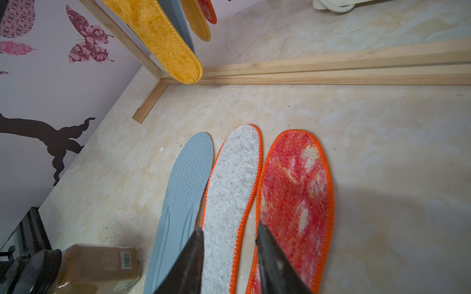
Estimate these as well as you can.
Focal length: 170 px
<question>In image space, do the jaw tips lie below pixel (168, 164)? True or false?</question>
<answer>True.</answer>
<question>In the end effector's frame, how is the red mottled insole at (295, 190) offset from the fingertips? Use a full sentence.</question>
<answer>The fingertips will meet the red mottled insole at (295, 190) after a gripper-frame move of 0.068 m to the right, 0.033 m down and 0.073 m forward.</answer>
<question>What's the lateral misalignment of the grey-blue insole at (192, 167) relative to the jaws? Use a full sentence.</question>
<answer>With respect to the gripper tips, the lateral displacement of the grey-blue insole at (192, 167) is 0.063 m to the left.</answer>
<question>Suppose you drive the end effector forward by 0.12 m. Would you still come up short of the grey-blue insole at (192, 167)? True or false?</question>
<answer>True</answer>
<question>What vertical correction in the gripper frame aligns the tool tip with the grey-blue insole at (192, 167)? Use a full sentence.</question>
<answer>The gripper's vertical error to the grey-blue insole at (192, 167), expressed in its own frame, is 0.067 m down.</answer>
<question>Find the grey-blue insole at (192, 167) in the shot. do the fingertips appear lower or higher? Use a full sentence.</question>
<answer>The fingertips are lower in the shot.</answer>
